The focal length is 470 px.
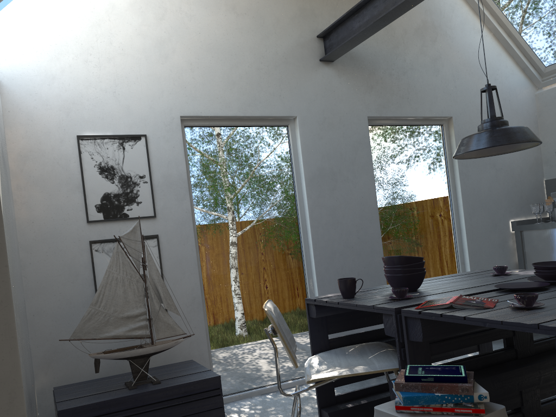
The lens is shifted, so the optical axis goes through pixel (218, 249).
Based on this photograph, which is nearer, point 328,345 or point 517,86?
point 328,345

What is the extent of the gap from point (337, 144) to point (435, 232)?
1313 millimetres

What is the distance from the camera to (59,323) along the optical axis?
3068 mm

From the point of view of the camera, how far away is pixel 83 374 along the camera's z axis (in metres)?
3.11

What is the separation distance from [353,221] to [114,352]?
2.25 meters

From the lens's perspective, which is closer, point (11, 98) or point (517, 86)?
point (11, 98)

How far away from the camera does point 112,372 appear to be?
318 centimetres

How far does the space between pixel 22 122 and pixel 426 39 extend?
3.58 meters

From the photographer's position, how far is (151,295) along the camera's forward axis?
2833 millimetres

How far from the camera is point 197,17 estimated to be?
351cm

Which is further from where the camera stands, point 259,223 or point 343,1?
point 343,1

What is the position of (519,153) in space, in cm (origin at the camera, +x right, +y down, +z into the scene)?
(300, -95, 473)

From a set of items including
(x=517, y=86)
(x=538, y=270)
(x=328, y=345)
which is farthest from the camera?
(x=517, y=86)

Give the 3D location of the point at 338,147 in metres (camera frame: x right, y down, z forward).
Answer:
(0.99, -0.84, 3.92)

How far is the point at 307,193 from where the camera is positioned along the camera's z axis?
12.4 ft

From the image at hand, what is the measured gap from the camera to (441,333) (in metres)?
2.09

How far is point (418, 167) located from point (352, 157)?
0.79m

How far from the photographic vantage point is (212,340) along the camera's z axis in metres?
3.55

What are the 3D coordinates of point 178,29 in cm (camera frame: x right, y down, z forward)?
(-28, -159, 345)

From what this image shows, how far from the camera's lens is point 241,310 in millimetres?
3644

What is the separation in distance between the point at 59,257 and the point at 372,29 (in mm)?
2703

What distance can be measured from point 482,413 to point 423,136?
3.36 metres

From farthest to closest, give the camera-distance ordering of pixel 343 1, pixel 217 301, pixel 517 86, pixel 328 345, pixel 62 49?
pixel 517 86 → pixel 343 1 → pixel 217 301 → pixel 62 49 → pixel 328 345
